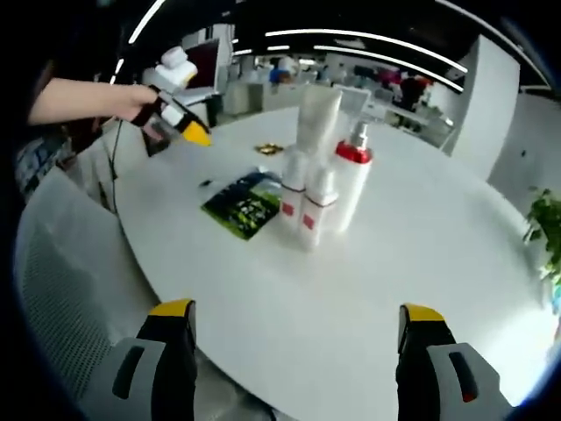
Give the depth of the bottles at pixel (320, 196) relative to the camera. In this image, the depth of the bottles at pixel (320, 196) is roughly 6.8 in.
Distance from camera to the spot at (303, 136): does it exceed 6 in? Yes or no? yes
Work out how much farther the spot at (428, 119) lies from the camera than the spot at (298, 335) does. The distance from the camera to the spot at (428, 119) minus the distance to the spot at (298, 335) comes out to 79.5 in.
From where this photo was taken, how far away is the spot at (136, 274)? In camera coordinates, the spot at (136, 274) has a depth of 7.2 in.
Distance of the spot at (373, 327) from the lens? In camera coordinates, the spot at (373, 327) has a depth of 6.5 in.
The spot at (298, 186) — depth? The spot at (298, 186) has a depth from the camera of 7.4 in.
